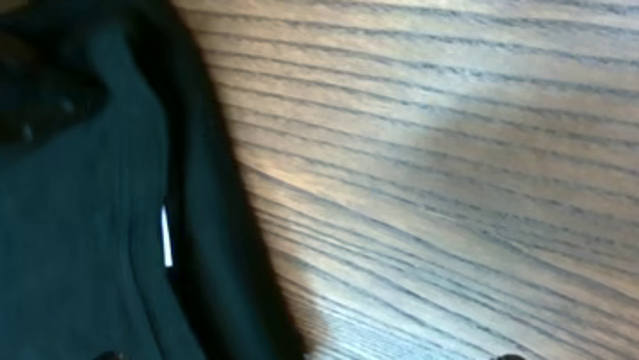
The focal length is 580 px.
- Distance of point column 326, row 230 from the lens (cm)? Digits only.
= 24
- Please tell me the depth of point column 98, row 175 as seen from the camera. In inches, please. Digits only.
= 10
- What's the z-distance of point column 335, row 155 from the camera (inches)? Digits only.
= 9
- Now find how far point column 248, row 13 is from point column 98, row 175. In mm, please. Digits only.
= 100
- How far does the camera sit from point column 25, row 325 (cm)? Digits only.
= 30
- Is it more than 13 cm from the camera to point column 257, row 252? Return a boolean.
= true
